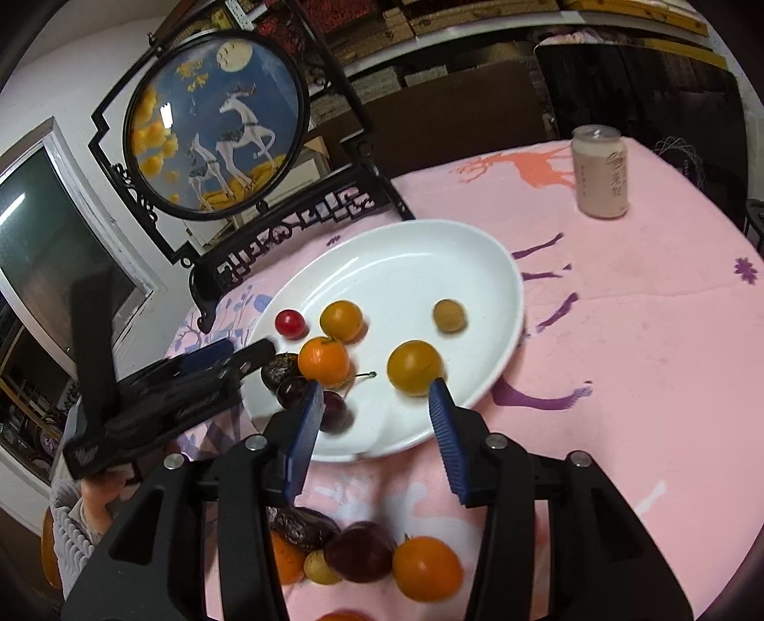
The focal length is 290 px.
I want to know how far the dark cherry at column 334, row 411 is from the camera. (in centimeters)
About 19.6 cm.
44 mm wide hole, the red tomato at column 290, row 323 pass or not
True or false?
true
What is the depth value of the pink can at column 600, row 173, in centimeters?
Roughly 19.9 cm from the viewpoint.
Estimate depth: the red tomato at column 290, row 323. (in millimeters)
The red tomato at column 290, row 323 sits about 277 mm away.
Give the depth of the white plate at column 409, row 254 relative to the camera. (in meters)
Close to 0.308 m.
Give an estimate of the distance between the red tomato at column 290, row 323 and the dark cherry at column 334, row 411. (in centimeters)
It comes to 11.4 cm.
